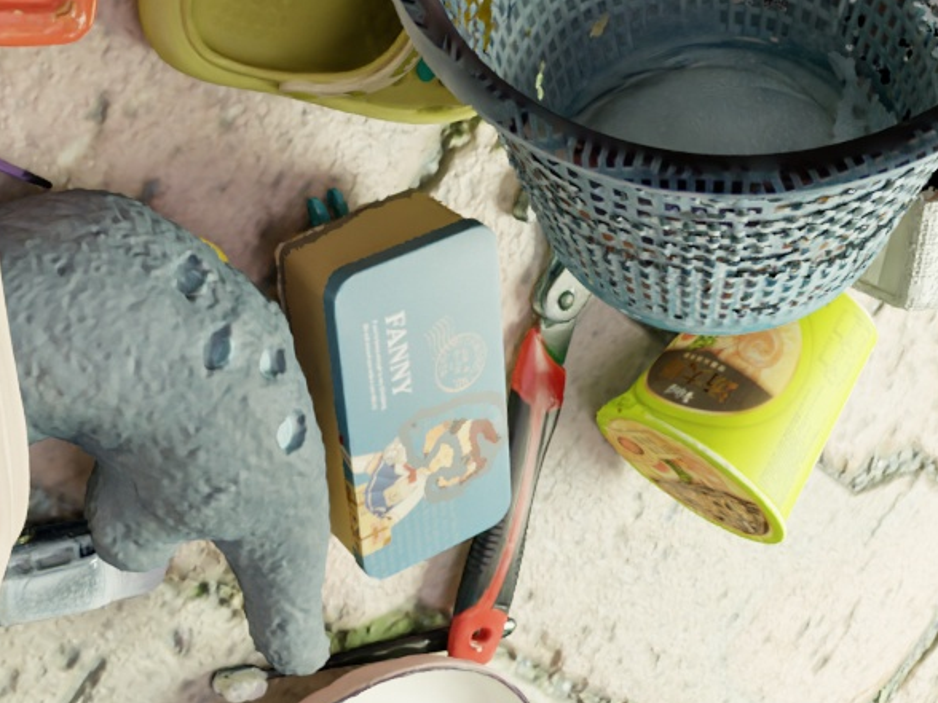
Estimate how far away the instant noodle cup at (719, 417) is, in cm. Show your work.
Endpoints: (848, 295), (734, 534)
Actual size ≈ 13.9 cm
Size in pixels = √((848 − 734)² + (534 − 295)²) = 265 px
Focal length ≈ 1460 px
Distance = focal length × actual size ÷ size in pixels = 1460 × 13.9 ÷ 265 = 76.6 cm
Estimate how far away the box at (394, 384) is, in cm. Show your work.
Endpoints: (381, 200), (404, 570)
Actual size ≈ 16.9 cm
Size in pixels = √((404 − 381)² + (570 − 200)²) = 371 px
Distance = focal length × actual size ÷ size in pixels = 1460 × 16.9 ÷ 371 = 66.5 cm
